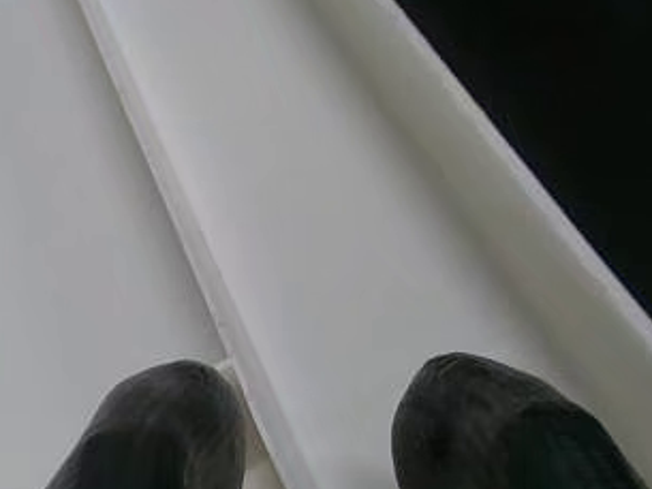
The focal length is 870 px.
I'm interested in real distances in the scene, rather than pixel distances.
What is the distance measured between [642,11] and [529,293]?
0.279ft

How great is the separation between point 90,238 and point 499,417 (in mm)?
101

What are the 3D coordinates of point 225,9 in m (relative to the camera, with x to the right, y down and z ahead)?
(-0.021, -0.049, 0.188)

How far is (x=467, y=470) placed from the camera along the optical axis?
0.252ft

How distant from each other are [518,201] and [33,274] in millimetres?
85

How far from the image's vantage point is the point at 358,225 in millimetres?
148

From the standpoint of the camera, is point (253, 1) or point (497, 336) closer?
point (497, 336)

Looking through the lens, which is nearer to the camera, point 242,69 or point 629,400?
point 629,400

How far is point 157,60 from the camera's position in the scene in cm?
18.3

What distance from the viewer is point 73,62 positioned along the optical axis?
0.189 metres

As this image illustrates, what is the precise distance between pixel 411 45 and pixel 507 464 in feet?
0.325

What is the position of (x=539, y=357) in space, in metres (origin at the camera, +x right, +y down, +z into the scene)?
(0.031, 0.017, 0.131)

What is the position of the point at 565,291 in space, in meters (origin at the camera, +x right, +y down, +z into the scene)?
(0.034, 0.007, 0.131)

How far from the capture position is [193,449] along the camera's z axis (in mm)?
78

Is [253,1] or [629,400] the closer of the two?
[629,400]

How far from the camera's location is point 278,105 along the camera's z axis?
0.169m

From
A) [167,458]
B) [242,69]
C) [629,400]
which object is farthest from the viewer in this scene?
[242,69]

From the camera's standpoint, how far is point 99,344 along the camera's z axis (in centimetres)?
14.5

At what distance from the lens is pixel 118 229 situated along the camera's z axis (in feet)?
0.524

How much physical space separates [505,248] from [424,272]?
0.013 meters

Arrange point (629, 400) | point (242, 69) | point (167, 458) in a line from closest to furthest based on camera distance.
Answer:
point (167, 458) → point (629, 400) → point (242, 69)

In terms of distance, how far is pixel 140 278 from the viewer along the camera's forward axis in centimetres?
15.2

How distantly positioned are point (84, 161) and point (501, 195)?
8.1cm
